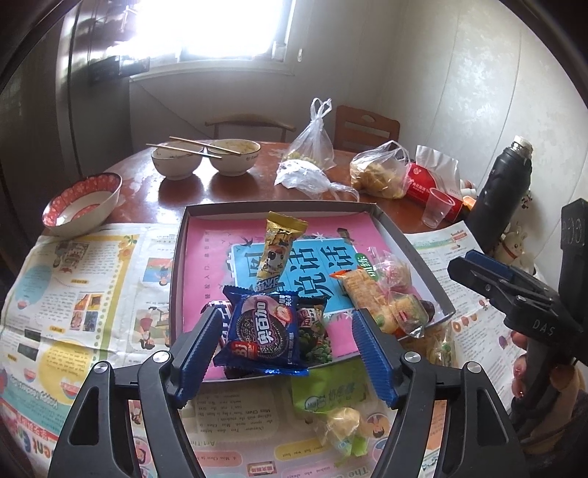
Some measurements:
- Depth estimate for the point at [462, 324], please. Answer in m. Roughly is fine. Reply in plain English.
- From the viewpoint of this photo, the point at [462, 324] is 0.25 metres away.
- Can you tell how far the point at [248, 276] is from the camera (m)? Roughly is fine. Reply in plain English.
- The distance between the lens and the point at [248, 276] is 0.25 metres.
- Tell me the distance between the camera and the point at [458, 195]. Answer in m. Roughly is fine. Reply in plain English.
- The point at [458, 195] is at a depth of 0.44 metres.
- The point at [180, 363] — depth (m)? Roughly is fine. Reply in plain English.
- The range from the camera to the point at [180, 363] is 0.07 metres.
- I want to know how far the point at [415, 116] is from the camera. Answer in m. Roughly is fine. Reply in plain English.
- The estimated depth of the point at [415, 116] from the camera is 0.95 metres.
- dist the point at [180, 363] to the point at [458, 195] (m)? Roughly is fine. Reply in plain English.
- From the point at [180, 363] to the point at [458, 195] it is 0.63 metres.
- Compute the norm of the vector from the point at [226, 108] to the point at [462, 324]. Answer in m. Roughly is fine. Reply in plain English.
- The distance separating the point at [226, 108] and the point at [462, 324] is roughly 1.34 metres.
